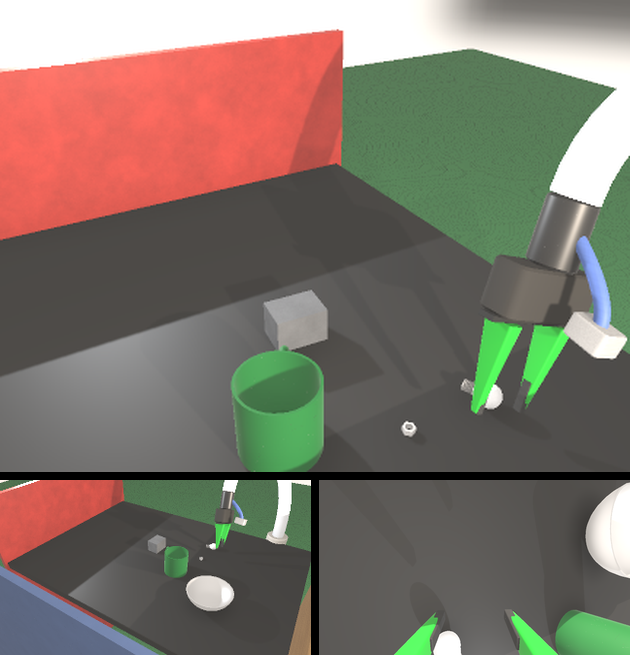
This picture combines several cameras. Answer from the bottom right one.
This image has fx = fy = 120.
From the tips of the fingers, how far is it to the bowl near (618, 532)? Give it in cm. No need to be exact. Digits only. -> 35
